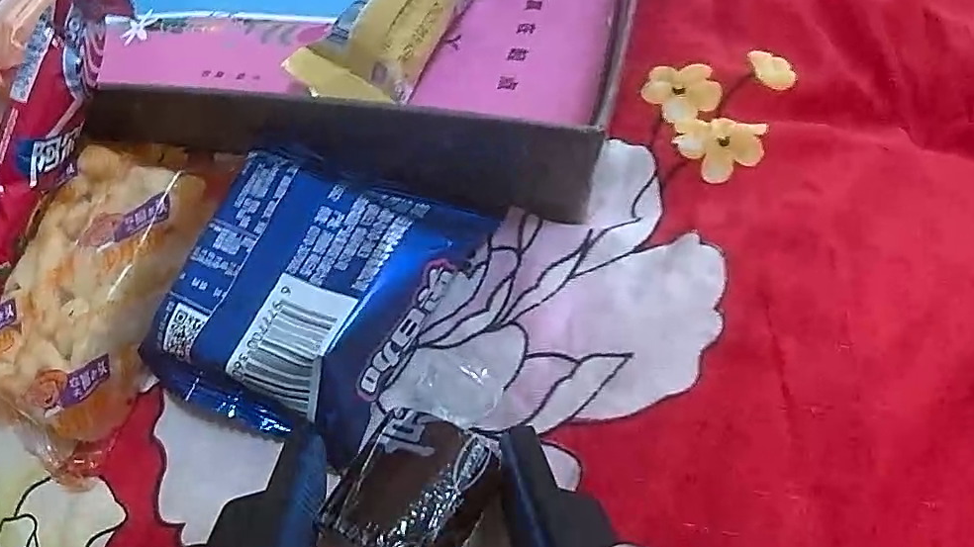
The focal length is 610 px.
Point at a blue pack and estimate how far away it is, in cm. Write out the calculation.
Pixel: (309, 286)
Endpoints: (238, 419), (373, 188)
Size in the image = √((373 − 238)² + (419 − 188)²) = 268 px
Actual size ≈ 6.2 cm
Depth = focal length × actual size / size in the image = 610 × 6.2 / 268 = 14.1 cm
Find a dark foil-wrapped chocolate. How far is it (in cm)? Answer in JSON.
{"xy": [419, 487], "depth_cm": 10.2}
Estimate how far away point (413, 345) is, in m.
0.143
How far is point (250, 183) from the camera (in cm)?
14.8
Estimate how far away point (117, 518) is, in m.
0.131
